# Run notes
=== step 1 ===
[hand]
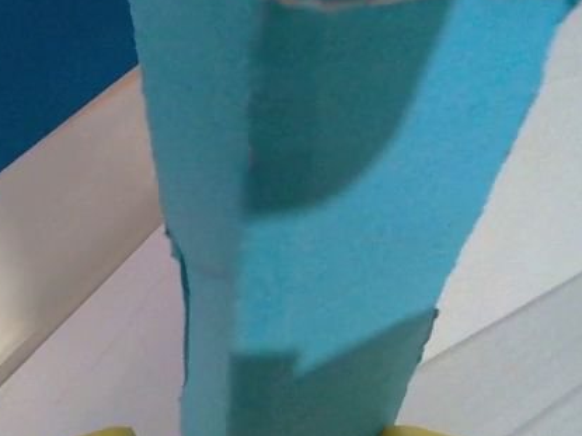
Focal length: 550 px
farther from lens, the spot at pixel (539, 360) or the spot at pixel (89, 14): the spot at pixel (89, 14)
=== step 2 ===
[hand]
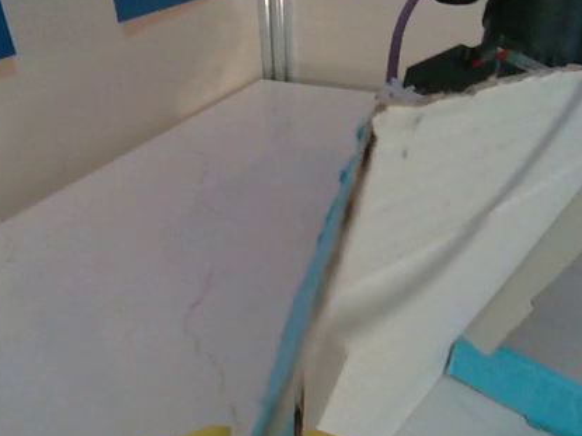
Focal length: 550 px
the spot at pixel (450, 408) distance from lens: 28.6 centimetres
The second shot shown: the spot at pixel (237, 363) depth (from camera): 31.8 centimetres
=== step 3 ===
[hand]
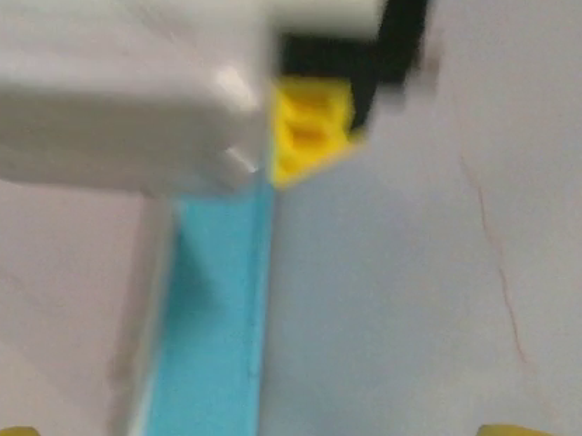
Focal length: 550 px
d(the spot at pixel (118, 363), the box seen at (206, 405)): 18.2 centimetres
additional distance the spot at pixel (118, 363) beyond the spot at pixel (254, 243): 15.0 centimetres
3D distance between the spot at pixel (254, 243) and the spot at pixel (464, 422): 14.2 centimetres
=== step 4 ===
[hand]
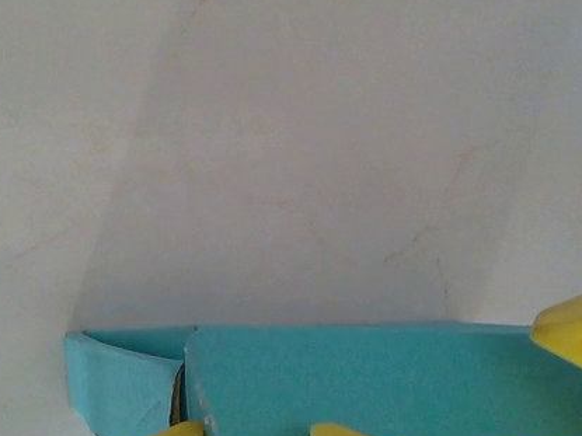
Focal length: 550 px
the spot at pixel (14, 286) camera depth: 19.3 centimetres
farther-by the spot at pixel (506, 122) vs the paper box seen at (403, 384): 20.4 centimetres
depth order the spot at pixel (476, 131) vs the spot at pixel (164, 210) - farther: the spot at pixel (476, 131)
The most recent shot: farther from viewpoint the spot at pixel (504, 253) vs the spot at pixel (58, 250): the spot at pixel (504, 253)
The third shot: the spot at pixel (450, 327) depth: 23.9 centimetres
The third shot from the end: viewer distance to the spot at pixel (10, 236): 45.6 centimetres
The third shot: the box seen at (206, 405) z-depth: 12.3 centimetres
